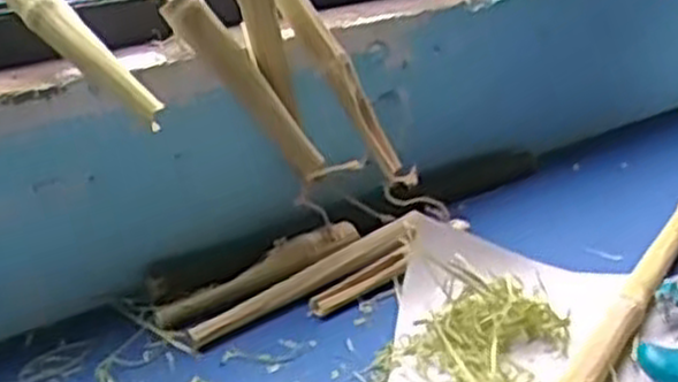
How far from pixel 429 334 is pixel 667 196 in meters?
0.343

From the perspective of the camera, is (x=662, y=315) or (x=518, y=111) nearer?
(x=662, y=315)

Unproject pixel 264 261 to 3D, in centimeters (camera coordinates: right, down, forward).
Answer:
(-5.9, 5.6, 71.5)

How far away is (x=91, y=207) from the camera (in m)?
0.660

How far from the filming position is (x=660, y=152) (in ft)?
3.096

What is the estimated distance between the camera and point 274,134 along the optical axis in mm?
674

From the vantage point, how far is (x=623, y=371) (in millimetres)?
625

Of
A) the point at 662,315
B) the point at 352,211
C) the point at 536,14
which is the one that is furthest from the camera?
the point at 536,14

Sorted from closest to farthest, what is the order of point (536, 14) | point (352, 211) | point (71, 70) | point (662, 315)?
point (71, 70) → point (662, 315) → point (352, 211) → point (536, 14)

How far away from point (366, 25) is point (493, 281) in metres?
0.234

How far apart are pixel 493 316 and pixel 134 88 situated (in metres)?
0.296

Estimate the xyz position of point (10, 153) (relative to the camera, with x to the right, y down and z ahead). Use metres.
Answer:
(-0.223, -0.025, 0.606)

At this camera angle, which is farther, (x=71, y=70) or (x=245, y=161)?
(x=245, y=161)

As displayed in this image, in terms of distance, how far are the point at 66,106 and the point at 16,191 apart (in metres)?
0.068

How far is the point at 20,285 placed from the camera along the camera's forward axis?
2.113ft

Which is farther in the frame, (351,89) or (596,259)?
(596,259)

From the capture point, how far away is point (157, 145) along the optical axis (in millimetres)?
670

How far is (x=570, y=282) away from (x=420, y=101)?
20.9cm

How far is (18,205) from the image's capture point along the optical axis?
62.2 cm

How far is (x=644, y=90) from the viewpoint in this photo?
0.977 meters

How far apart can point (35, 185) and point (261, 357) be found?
20.1 centimetres

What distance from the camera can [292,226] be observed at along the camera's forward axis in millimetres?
719

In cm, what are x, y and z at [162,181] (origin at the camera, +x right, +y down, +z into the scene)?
(-13.4, -0.7, 68.1)
